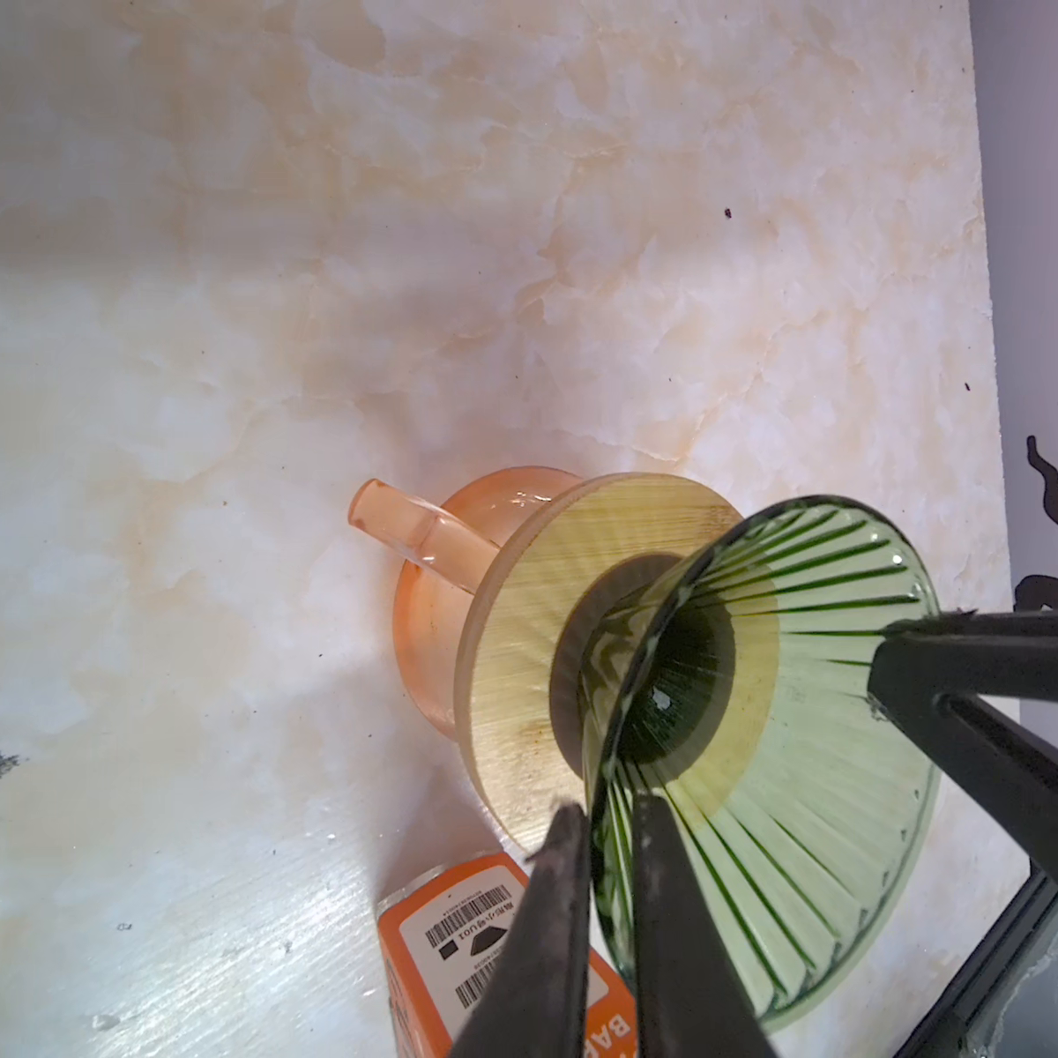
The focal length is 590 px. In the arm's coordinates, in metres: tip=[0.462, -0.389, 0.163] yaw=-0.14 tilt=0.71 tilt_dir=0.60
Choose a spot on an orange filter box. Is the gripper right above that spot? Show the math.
Orange filter box: at (448, 923)
Where the gripper would land: (491, 741)
Offset right in the image ~ 0.013 m, after correcting for the viewing angle (in raw pixels, the point is left of the landing spot)
Offset up in the image ~ -0.088 m
Image right, in the arm's axes = (cos(yaw), sin(yaw)) = (cos(-0.14), sin(-0.14)) = (0.990, -0.140)
Image up, in the arm's axes = (-sin(yaw), cos(yaw)) = (0.140, 0.990)
Move = offset right * image right + offset up * image up = 0.013 * (0.990, -0.140) + (-0.088) * (0.140, 0.990) = (0.001, -0.089) m
Target = tip + move = (0.462, -0.389) + (0.001, -0.089) = (0.463, -0.478) m
Length of the move = sqrt(0.001**2 + (-0.089)**2) = 0.089 m
Lined up (within 0.02 m)? 0.089 >= 0.02, so no
